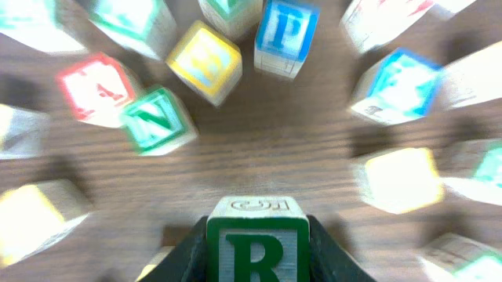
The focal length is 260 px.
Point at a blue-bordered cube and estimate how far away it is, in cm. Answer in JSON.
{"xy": [288, 24], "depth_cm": 14.8}
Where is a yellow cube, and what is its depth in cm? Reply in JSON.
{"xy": [398, 179], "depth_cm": 14.5}
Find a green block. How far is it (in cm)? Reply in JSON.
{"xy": [256, 224], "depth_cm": 7.2}
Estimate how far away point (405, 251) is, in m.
0.172
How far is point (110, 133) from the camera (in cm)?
17.2
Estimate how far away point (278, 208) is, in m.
0.081
